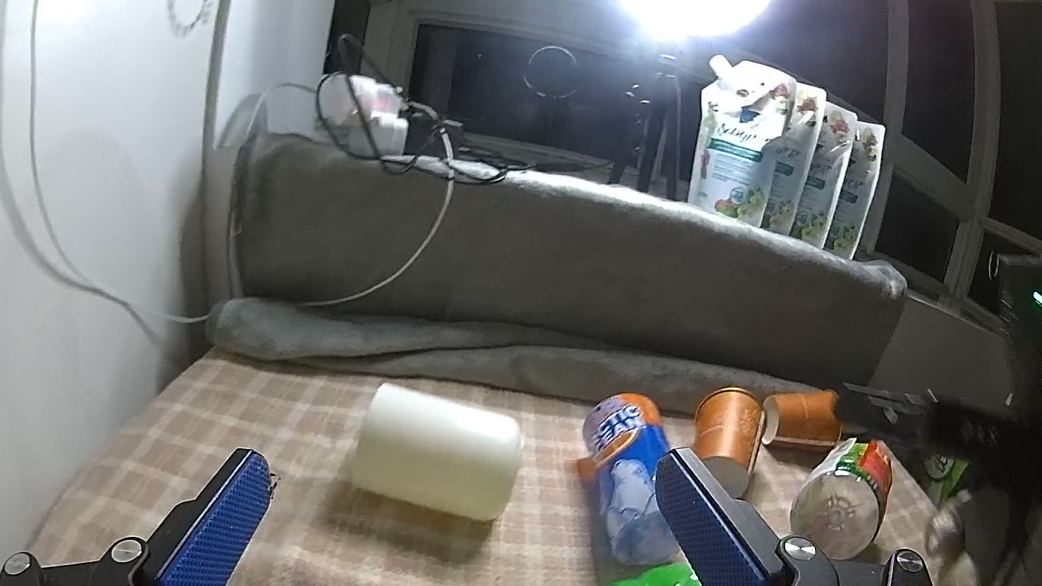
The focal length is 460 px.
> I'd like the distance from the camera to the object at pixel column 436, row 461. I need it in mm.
About 259 millimetres.
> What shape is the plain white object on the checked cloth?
Cylinder
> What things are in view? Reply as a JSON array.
["white cylinder", "blue and orange bottle", "orange paper cups", "clear container with a red and green label", "refill pouches", "grey blanket", "checked cloth", "cables", "bright lamp", "gripper fingers"]
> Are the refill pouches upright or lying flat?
Upright
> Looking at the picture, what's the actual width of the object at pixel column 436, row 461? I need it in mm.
About 97 millimetres.
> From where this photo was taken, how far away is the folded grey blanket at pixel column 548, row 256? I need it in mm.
About 428 millimetres.
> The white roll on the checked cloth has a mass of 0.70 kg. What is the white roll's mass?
0.70 kg
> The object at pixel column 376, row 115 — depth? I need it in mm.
About 401 millimetres.
